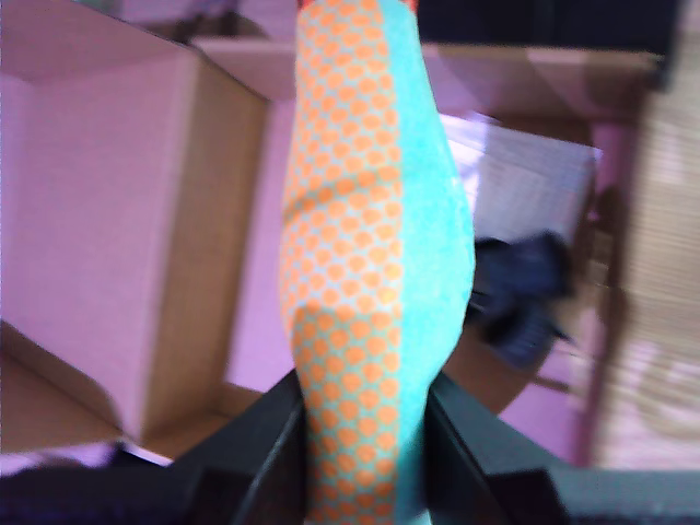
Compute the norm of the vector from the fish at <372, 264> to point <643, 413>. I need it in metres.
0.206 m.
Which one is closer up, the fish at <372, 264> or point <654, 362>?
The fish at <372, 264>.
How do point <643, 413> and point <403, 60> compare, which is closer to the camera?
Point <403, 60>.
